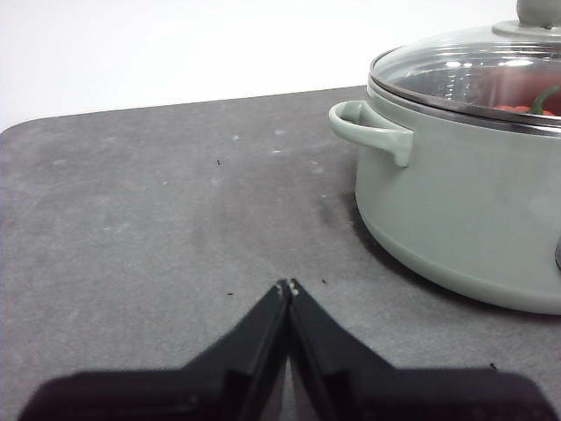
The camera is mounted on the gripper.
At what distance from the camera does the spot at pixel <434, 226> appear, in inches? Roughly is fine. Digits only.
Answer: 10
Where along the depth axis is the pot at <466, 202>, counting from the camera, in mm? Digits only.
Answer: 235
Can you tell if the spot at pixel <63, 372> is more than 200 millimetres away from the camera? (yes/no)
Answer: yes
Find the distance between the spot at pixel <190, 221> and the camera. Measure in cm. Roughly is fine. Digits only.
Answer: 40
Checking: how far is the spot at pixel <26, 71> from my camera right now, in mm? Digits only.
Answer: 687
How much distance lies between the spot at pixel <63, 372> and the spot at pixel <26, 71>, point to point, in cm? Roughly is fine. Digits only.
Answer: 62
